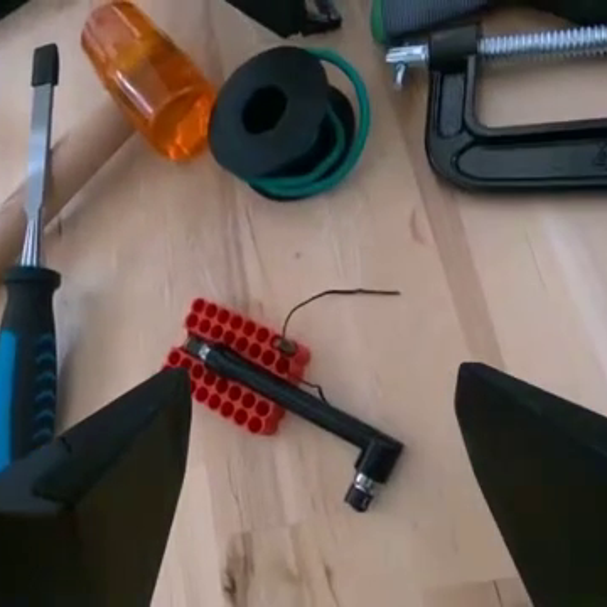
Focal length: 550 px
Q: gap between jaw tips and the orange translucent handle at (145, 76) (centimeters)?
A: Around 24.8cm, I'd say.
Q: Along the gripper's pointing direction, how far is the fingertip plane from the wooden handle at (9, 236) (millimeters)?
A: Something like 243mm.
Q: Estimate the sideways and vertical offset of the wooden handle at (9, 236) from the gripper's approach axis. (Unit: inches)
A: Move 7.0in left and 1.1in down.
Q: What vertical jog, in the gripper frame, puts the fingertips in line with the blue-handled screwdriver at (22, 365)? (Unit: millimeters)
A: You'd move 80mm down.
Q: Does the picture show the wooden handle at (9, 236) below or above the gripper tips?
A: In the picture, the wooden handle at (9, 236) is above the gripper tips.
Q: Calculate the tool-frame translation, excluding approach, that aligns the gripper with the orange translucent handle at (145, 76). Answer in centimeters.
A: The gripper should go 7.9cm left and 6.5cm up.
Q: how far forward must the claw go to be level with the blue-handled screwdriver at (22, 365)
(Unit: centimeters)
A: 16.5cm.
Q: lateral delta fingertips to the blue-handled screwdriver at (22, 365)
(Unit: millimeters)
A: Just about 143mm left.
